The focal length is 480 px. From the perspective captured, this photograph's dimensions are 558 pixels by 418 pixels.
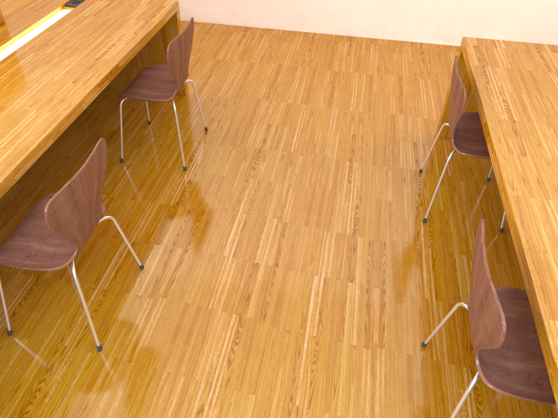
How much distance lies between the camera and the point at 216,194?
97.6 inches

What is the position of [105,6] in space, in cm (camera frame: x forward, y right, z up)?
(277, -99, 116)

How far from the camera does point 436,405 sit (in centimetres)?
167

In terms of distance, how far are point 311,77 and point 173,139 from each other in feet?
3.94

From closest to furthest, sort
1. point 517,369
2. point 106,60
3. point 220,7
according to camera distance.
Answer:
1. point 517,369
2. point 106,60
3. point 220,7

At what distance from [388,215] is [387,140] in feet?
2.25

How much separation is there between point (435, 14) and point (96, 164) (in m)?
3.25

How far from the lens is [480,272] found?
125cm

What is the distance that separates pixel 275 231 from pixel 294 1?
248 cm

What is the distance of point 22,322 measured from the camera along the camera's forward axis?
6.15 ft

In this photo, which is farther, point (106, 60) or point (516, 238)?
point (106, 60)

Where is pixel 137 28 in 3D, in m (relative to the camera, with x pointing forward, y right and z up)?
(2.54, -0.75, 0.95)

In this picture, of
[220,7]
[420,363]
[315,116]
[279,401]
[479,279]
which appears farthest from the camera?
[220,7]

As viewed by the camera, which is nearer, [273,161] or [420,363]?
[420,363]

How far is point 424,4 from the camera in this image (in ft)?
12.5

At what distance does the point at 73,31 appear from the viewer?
2484 mm

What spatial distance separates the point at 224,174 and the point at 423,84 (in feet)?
5.67

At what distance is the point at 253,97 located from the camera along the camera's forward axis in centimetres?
324

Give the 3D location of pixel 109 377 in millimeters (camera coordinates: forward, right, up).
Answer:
(1711, -599, -599)

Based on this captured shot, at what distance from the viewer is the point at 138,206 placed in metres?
2.40

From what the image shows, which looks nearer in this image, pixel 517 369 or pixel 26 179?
pixel 517 369

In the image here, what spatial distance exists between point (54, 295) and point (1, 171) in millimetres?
606

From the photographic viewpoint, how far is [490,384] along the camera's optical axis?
4.26 ft
